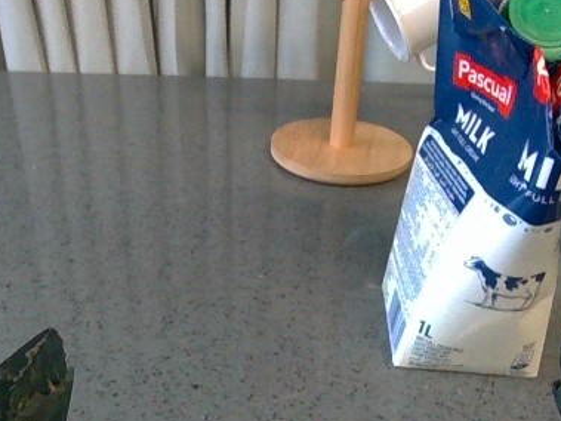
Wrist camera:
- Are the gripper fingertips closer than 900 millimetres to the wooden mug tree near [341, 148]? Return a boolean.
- True
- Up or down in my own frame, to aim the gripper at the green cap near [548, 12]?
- Up
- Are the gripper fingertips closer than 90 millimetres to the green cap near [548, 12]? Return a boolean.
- False
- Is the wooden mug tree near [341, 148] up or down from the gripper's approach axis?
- Down
